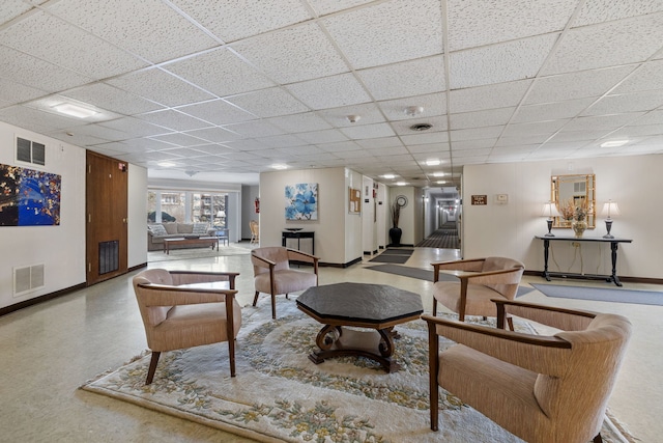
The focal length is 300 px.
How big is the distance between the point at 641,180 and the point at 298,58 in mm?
7035

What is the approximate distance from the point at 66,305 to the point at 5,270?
0.81 meters

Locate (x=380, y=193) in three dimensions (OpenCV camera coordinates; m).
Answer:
(1.78, -1.01, 10.71)

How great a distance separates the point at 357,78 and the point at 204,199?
12.5 metres

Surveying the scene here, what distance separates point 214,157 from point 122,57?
12.9ft

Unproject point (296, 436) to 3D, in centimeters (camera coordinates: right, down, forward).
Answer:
(-20, 121, 166)

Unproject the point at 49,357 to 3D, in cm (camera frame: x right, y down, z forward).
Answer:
(-250, 120, 261)

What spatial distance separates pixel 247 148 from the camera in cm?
533

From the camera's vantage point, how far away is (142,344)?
113 inches

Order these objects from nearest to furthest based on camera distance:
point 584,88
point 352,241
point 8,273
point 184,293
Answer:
point 184,293, point 584,88, point 8,273, point 352,241

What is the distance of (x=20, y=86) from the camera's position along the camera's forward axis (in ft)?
9.02

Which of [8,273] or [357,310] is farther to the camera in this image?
[8,273]

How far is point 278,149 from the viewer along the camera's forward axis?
212 inches

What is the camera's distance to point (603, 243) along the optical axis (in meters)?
5.88

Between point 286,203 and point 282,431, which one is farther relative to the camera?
point 286,203

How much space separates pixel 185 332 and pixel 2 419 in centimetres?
109

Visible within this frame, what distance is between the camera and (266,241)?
27.0 ft

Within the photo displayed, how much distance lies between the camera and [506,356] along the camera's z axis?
1.40 metres

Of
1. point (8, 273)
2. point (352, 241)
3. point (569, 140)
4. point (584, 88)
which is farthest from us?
point (352, 241)

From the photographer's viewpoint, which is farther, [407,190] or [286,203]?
[407,190]

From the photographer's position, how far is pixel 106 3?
1703 mm

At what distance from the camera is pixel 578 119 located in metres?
3.67

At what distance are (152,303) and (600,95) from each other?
447 cm
